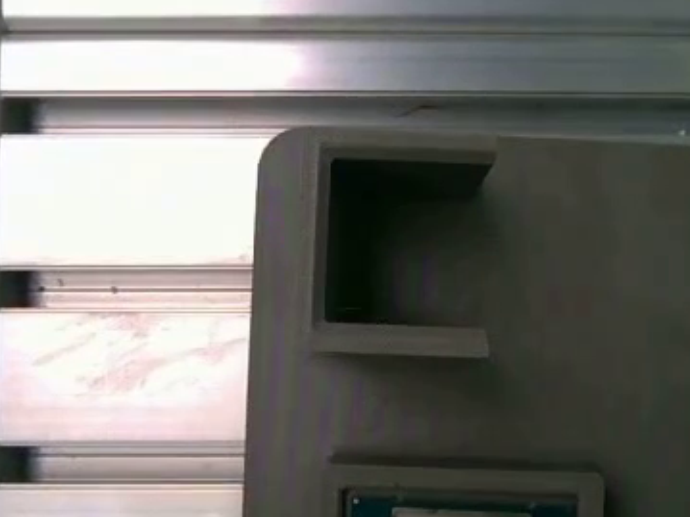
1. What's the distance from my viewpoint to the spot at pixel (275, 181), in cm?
approximately 17.2 centimeters
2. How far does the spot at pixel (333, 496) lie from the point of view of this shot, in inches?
approximately 6.0 inches
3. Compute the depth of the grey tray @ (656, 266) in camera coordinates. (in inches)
approximately 6.4 inches
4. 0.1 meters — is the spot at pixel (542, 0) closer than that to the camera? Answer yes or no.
no
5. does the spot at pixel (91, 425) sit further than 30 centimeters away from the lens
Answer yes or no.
no
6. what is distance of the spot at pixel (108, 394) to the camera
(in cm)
approximately 17.6 centimeters
